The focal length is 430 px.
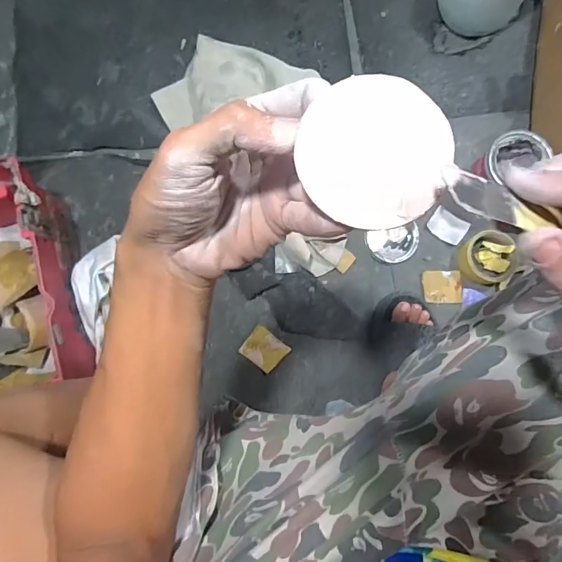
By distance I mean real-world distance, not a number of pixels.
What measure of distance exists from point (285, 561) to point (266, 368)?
421 mm

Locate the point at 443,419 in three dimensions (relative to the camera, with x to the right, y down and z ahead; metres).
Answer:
(0.123, 0.101, 0.312)

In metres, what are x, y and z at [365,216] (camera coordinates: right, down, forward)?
(0.037, -0.027, 0.177)

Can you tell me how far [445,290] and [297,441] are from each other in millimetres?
453

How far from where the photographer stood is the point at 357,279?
0.747 meters

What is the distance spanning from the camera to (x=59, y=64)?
2.606ft

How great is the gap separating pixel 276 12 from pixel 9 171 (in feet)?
1.758

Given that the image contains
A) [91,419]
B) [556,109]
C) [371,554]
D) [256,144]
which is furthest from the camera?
[556,109]

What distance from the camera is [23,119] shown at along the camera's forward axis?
0.806m

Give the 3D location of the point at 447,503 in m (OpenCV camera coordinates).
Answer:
(0.130, 0.170, 0.326)

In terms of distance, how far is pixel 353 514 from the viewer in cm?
31.6

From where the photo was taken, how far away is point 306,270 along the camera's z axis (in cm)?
73.8

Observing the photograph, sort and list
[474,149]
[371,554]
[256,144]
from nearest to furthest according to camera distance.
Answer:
1. [256,144]
2. [371,554]
3. [474,149]

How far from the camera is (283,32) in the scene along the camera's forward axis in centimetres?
79.7

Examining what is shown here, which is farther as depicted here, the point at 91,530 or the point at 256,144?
the point at 91,530

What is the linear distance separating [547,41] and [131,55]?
2.494ft

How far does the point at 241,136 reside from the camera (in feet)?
0.605

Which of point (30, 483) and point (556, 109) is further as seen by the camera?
point (556, 109)

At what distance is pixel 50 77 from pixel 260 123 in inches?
30.78

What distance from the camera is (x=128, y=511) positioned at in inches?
12.08

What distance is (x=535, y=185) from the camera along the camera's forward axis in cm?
17.1

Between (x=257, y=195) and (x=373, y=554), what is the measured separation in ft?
0.931
